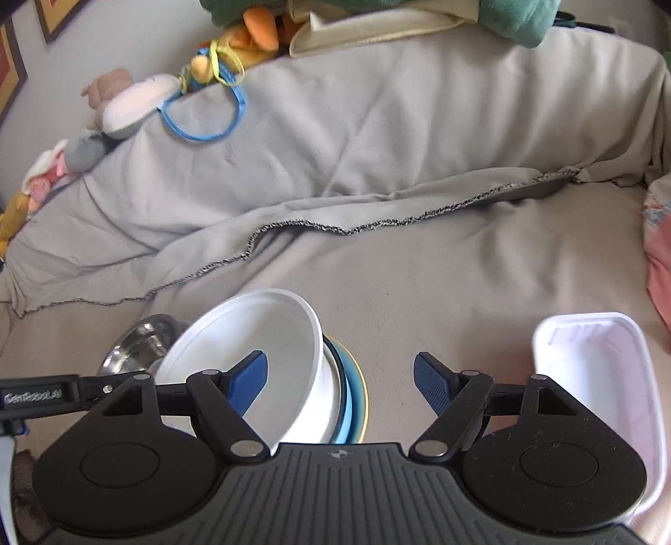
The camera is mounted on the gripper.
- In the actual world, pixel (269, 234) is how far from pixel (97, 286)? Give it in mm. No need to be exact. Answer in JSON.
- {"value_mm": 540}
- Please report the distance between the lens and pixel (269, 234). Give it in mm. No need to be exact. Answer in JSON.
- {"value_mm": 498}
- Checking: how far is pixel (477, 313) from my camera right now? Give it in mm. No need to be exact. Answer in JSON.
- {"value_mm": 289}
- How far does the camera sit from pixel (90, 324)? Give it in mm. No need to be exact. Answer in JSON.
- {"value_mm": 529}
